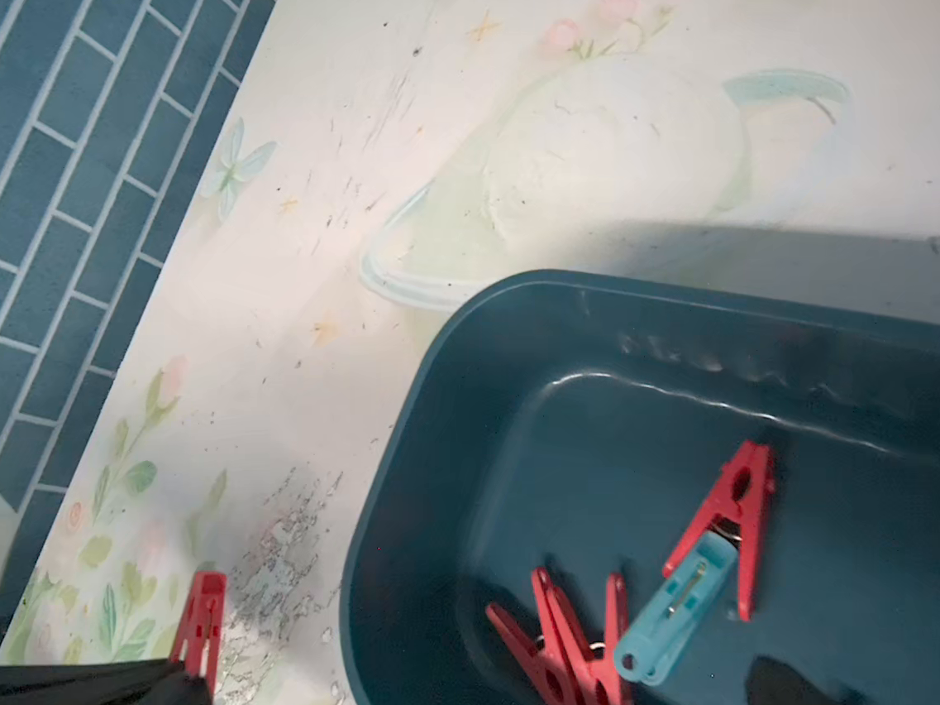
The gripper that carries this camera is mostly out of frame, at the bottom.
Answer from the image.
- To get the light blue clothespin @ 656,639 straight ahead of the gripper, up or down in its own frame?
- Down
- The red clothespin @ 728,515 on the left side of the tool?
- No
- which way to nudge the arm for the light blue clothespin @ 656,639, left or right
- Right
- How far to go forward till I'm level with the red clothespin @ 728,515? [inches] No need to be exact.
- 4in
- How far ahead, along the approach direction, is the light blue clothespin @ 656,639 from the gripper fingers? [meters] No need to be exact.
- 0.07m
